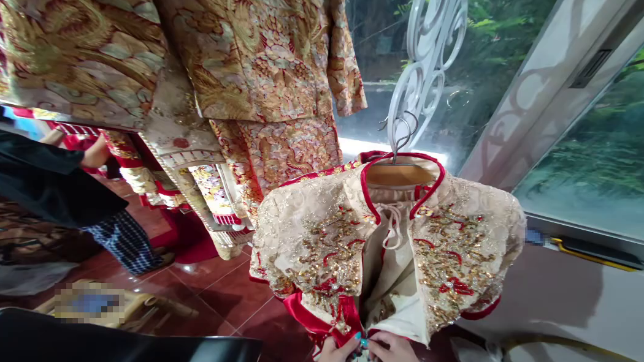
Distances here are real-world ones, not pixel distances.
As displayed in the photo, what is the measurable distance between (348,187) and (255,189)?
0.337 meters

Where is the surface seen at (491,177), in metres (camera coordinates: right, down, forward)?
(0.525, -0.017, 0.558)

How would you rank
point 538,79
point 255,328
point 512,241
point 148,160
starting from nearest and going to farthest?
1. point 512,241
2. point 538,79
3. point 148,160
4. point 255,328

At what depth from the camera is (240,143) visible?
0.469m

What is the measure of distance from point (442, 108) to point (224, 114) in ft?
1.831

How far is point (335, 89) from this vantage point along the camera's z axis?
1.958 feet

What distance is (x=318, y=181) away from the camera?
300 millimetres

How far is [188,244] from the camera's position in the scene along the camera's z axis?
68.91 inches

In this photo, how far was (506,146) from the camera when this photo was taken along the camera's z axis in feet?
1.600

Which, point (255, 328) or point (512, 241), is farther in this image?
point (255, 328)

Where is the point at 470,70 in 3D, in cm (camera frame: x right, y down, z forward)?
(122.7, -120.6, 159.0)

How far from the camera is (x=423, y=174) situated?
28.6 centimetres

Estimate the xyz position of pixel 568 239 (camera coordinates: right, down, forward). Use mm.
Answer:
(759, 235, 508)

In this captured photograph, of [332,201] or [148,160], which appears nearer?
[332,201]

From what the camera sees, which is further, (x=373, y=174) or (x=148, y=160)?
(x=148, y=160)

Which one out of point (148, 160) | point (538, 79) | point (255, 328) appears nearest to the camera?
point (538, 79)

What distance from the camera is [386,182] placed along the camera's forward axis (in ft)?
0.981

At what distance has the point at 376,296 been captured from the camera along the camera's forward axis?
0.474 metres

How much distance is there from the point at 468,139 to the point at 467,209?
406 millimetres

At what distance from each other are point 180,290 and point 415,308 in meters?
1.713

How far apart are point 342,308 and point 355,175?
354 millimetres

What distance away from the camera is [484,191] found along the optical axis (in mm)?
274

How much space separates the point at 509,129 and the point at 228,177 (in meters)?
0.763
